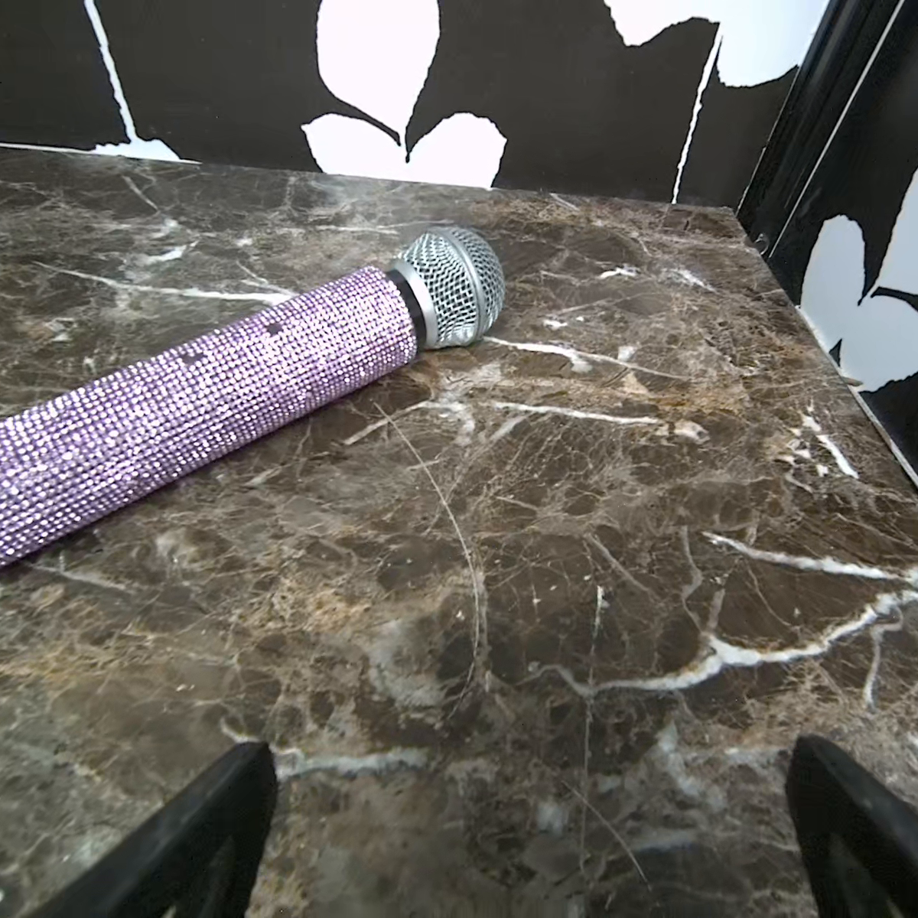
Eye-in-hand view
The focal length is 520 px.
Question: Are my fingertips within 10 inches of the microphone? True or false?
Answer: True

